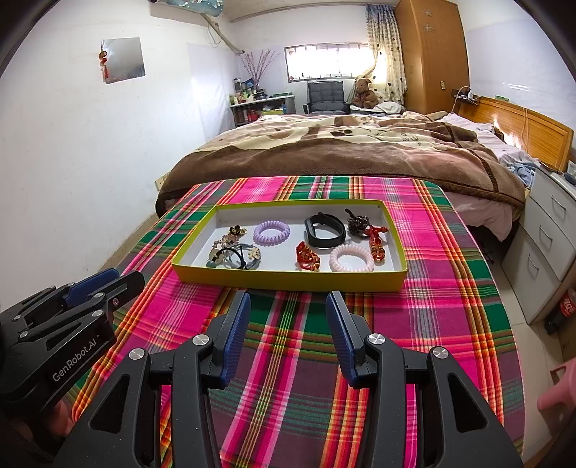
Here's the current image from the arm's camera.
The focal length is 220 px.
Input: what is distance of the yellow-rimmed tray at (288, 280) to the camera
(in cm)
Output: Its depth is about 22.9 centimeters.
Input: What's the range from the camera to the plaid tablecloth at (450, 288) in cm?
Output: Maybe 20.3 centimeters.
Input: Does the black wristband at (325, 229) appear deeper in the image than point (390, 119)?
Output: nope
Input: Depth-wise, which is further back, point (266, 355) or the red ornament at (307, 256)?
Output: The red ornament at (307, 256).
